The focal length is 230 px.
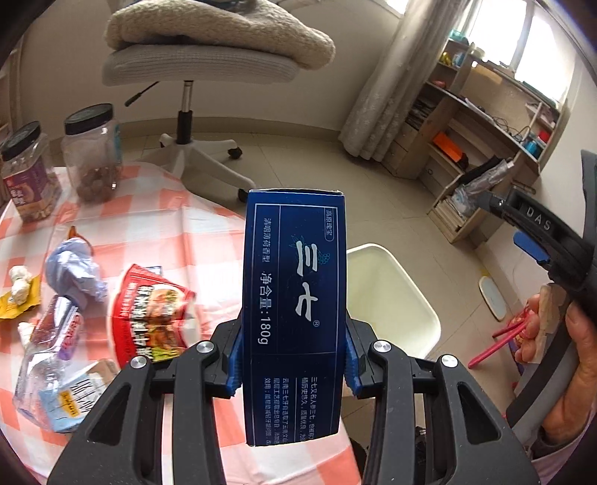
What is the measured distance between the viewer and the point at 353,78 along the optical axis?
3.606ft

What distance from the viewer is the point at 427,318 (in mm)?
358

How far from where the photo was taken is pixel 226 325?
0.092 meters

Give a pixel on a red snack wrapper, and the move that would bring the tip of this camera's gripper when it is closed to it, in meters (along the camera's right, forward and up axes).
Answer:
(149, 313), offset (-0.128, 0.040, -0.025)

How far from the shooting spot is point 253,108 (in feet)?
3.578

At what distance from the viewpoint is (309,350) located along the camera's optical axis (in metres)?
0.088

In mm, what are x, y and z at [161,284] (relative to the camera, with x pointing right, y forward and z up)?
(-131, 200, -37)

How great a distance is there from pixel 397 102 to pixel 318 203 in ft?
4.394

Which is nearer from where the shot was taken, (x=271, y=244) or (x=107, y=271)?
(x=271, y=244)

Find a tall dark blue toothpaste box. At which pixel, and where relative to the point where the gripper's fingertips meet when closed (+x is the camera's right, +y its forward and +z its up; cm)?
(295,310), offset (0.1, -4.1, 1.0)

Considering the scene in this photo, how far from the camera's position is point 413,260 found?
0.880 meters

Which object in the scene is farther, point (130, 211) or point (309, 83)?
point (309, 83)

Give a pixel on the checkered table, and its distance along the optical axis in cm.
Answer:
(157,224), 30.6 cm

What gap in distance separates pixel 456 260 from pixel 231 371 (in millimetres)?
1293

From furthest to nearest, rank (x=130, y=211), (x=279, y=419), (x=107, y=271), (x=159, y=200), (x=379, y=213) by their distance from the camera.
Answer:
(x=379, y=213) > (x=159, y=200) > (x=130, y=211) > (x=107, y=271) > (x=279, y=419)

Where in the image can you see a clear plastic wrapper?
(49, 354)

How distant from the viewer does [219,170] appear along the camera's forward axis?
700 millimetres

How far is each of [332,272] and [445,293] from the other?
974 millimetres

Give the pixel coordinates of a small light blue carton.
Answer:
(71, 403)

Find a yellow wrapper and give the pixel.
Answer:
[15, 302]

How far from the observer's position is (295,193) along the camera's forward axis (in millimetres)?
96

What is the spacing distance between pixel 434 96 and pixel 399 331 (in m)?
1.472

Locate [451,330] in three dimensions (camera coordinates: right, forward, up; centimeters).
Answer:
(60.2, 68.7, -31.9)
